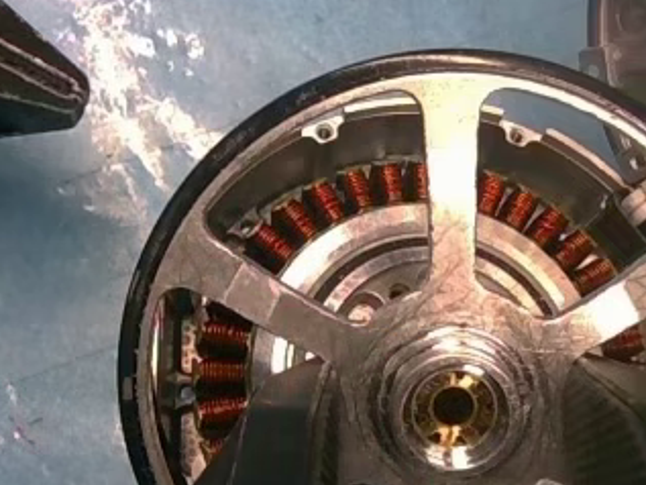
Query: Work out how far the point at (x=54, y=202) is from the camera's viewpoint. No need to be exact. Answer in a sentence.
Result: The point at (x=54, y=202) lies at roughly 17 cm from the camera.
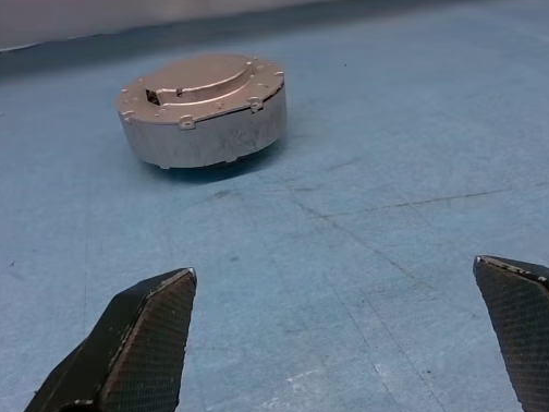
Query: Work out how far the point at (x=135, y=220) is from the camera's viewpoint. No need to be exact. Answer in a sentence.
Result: The point at (x=135, y=220) lies at roughly 21 cm from the camera.
